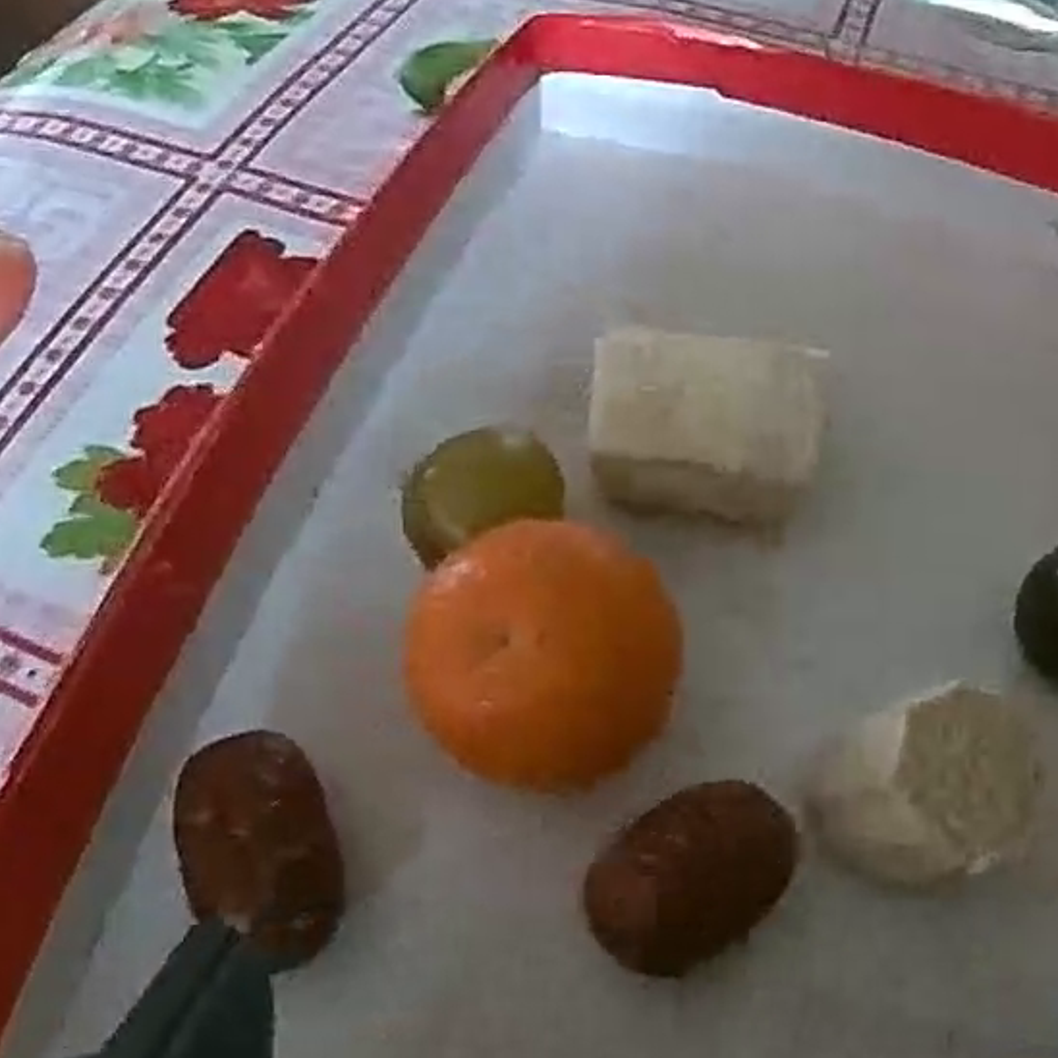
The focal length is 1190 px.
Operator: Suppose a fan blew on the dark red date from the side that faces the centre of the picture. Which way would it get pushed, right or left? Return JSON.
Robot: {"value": "right"}
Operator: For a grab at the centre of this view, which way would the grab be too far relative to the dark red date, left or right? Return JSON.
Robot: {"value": "left"}
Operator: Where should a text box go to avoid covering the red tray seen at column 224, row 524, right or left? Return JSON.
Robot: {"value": "right"}
